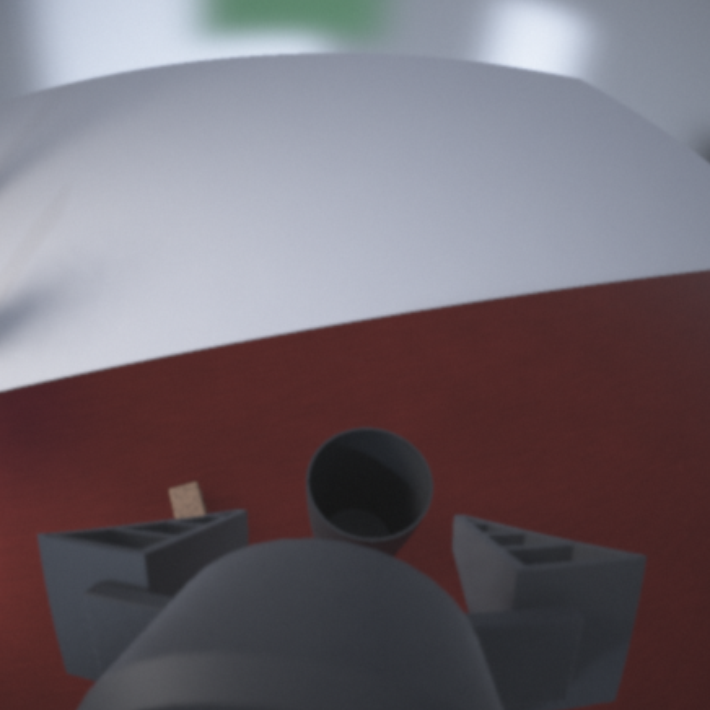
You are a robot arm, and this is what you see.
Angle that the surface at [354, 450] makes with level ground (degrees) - 88 degrees
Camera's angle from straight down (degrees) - 42 degrees
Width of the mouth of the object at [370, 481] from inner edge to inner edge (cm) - 6 cm
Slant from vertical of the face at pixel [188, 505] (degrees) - 90 degrees
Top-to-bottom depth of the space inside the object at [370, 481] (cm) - 9 cm
